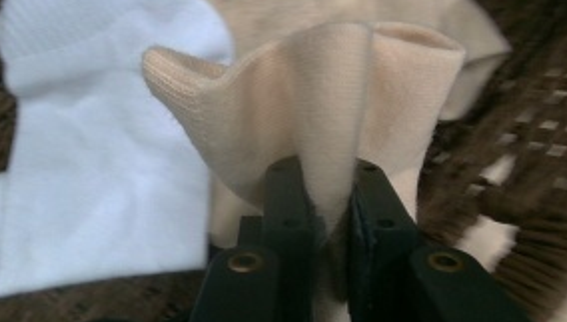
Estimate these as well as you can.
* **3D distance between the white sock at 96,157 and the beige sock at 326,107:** 120 mm.
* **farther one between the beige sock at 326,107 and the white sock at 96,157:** The white sock.
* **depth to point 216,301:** 61 mm.
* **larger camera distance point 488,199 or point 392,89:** Point 488,199.
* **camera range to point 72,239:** 171 mm.
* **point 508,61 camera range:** 231 mm.
